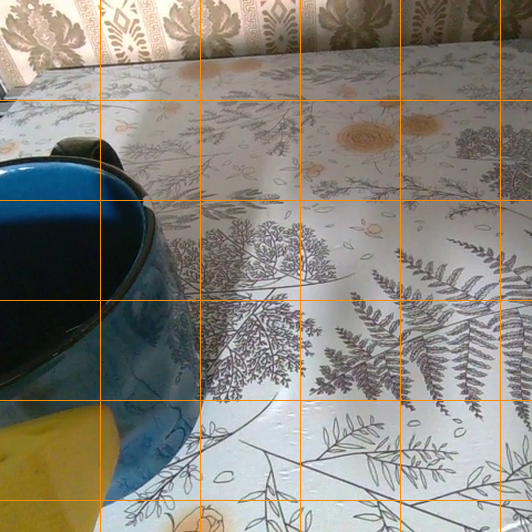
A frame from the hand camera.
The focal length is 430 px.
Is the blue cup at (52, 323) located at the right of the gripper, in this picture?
No.
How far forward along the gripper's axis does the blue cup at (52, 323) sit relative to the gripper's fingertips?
Still 2.5 in.
